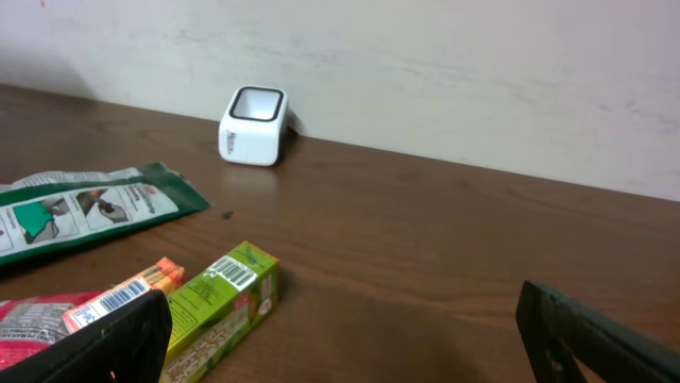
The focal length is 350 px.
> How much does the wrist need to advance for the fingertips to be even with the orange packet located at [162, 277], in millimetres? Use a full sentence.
Ignoring sideways offset, the orange packet located at [162, 277] is ahead of the fingertips along the approach axis by 122 millimetres.
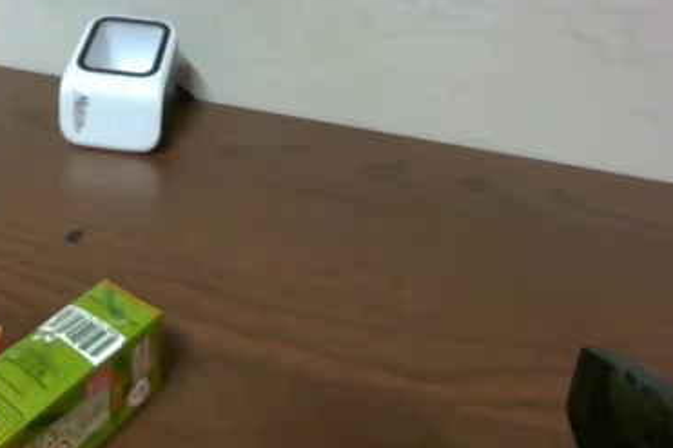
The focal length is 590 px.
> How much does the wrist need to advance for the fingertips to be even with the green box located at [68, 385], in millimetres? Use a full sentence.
Ignoring sideways offset, the green box located at [68, 385] is ahead of the fingertips along the approach axis by 103 millimetres.
